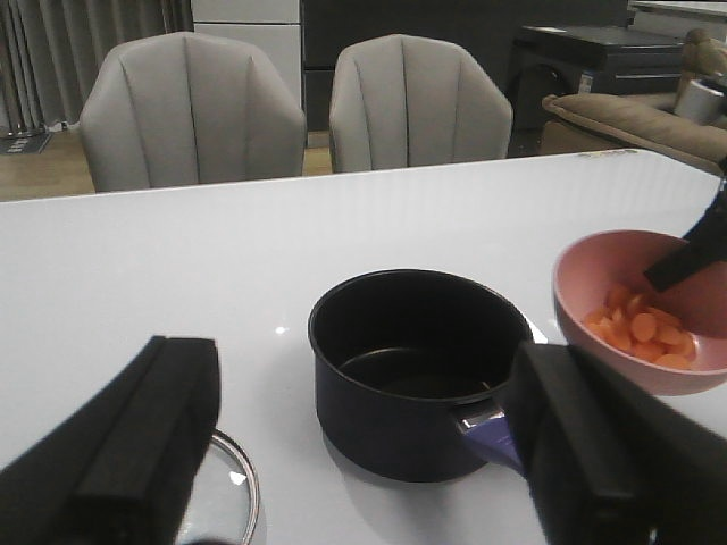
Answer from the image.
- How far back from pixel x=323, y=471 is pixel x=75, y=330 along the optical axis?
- ~0.142 m
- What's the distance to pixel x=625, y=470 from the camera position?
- ~0.079 m
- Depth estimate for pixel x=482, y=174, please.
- ~0.984 m
